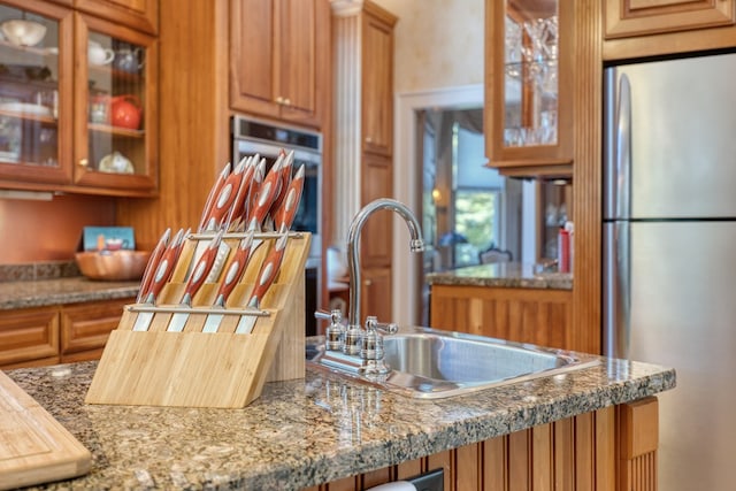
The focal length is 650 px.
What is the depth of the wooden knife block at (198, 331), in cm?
93.2
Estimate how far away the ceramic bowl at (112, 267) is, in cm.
283.4
